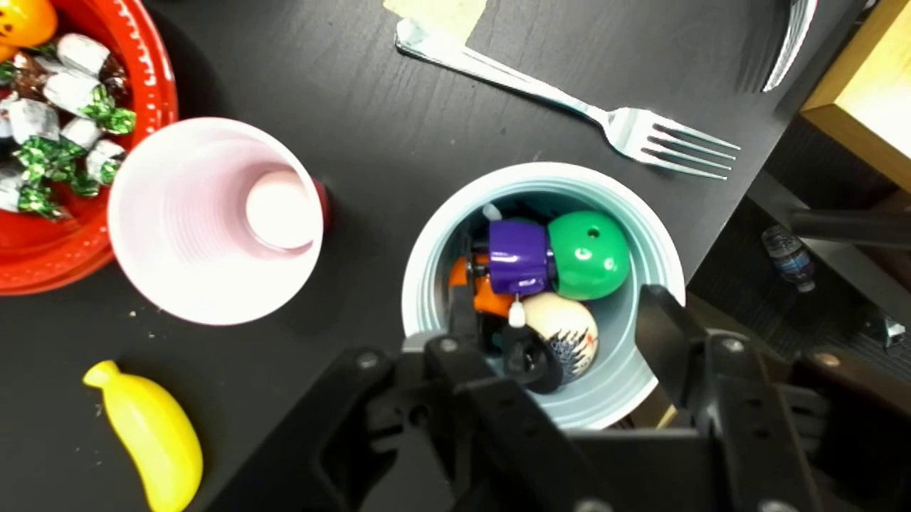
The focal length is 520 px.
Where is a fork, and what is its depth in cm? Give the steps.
Pixel: (640, 132)
Opposite edges: (396, 38), (729, 169)
Span in pixels = sqrt((729 - 396)**2 + (169 - 38)**2) = 358 px
Physical span ~ 19.7 cm
Distance from the camera = focal length * physical span / span in pixels = 520 * 19.7 / 358 = 28.6 cm
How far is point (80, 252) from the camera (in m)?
0.245
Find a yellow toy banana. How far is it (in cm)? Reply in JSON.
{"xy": [146, 417], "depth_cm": 28.2}
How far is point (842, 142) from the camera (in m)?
0.298
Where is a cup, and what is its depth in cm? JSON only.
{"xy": [219, 278], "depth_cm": 23.0}
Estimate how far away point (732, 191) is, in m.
0.293
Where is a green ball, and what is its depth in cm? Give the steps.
Pixel: (589, 246)
Opposite edges: (585, 211), (595, 299)
Span in pixels = sqrt((595 - 585)**2 + (299 - 211)**2) = 89 px
Physical span ~ 3.2 cm
Distance from the camera = focal length * physical span / span in pixels = 520 * 3.2 / 89 = 18.7 cm
